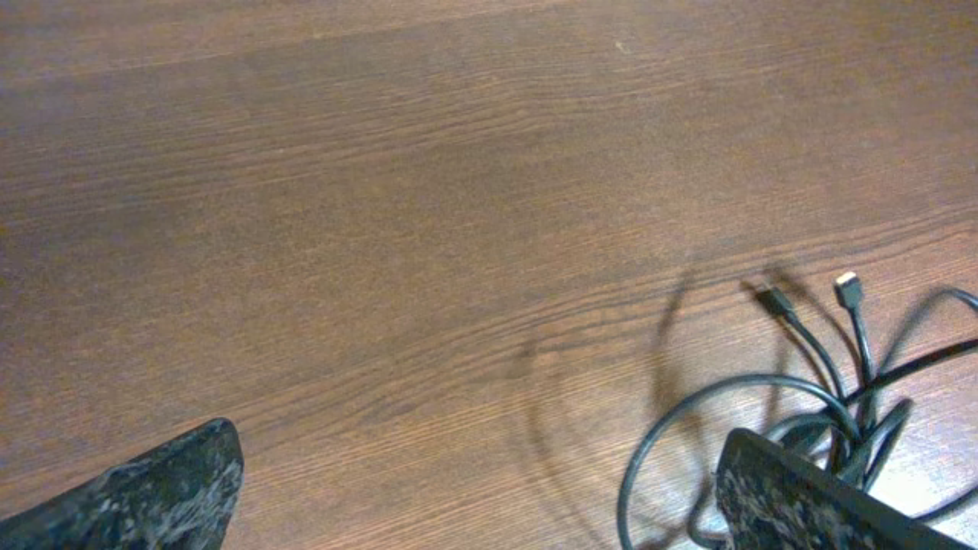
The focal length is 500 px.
| the black connector seen at (x=847, y=283) along-axis distance ahead of gripper (m) | 0.258 |
| L/R of the black connector seen at (x=847, y=283) w.r.t. gripper | right |
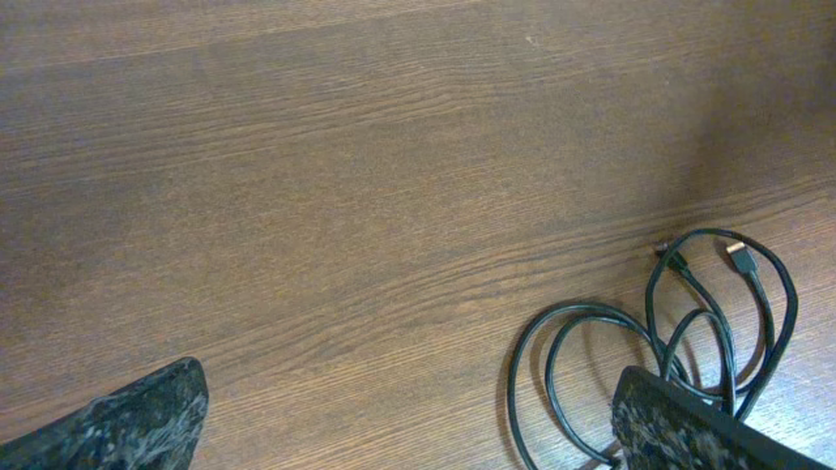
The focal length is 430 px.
| the black connector seen at (x=738, y=252) along-axis distance ahead of gripper (m) | 0.253 |
| L/R of the black connector seen at (x=738, y=252) w.r.t. gripper | right |
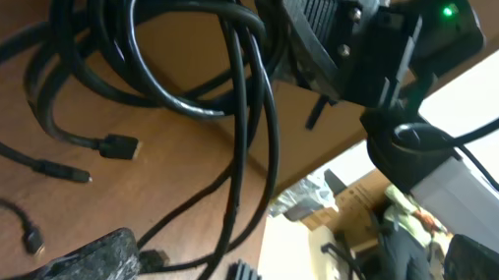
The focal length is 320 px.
| the small plug seen at (x=31, y=239) along-axis distance ahead of gripper (m) | 0.206 |
| L/R of the small plug seen at (x=31, y=239) w.r.t. gripper | left |
